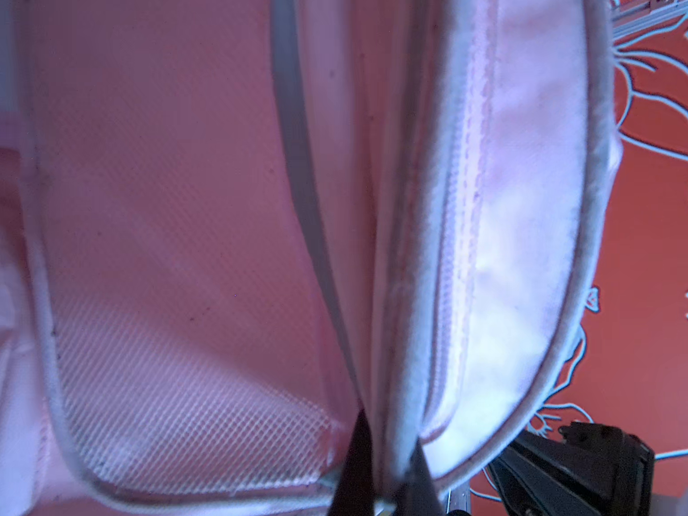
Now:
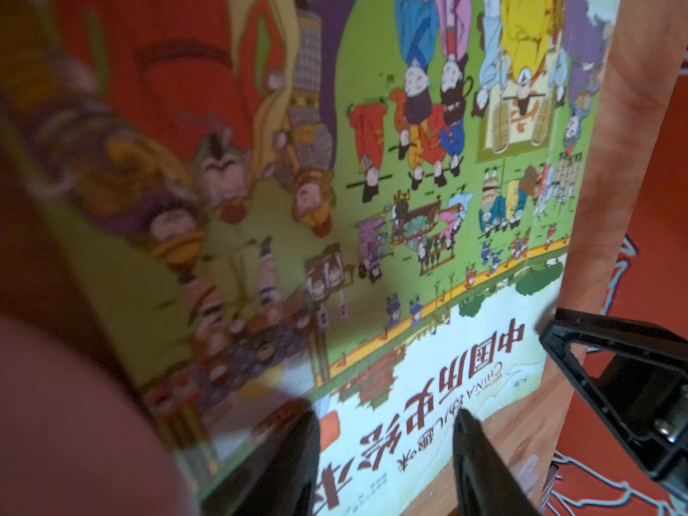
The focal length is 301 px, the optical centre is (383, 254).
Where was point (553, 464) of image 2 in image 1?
hidden
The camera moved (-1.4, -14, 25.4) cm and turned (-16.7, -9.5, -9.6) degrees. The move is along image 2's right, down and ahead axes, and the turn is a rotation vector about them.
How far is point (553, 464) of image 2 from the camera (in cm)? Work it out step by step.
Same point in image 1: hidden, so can't triangulate
Depth ~ 51.3 cm
